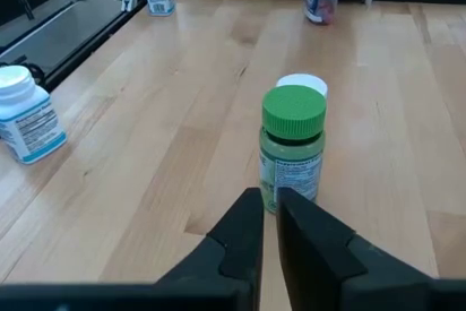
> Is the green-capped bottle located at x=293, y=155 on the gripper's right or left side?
The answer is right.
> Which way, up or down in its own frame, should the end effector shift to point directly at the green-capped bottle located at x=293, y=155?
Move down.
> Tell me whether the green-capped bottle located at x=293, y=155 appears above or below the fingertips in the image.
The green-capped bottle located at x=293, y=155 appears above the fingertips in the image.
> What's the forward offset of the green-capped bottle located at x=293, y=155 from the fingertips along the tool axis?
5.3 inches forward.
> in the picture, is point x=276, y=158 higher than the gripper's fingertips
Yes.
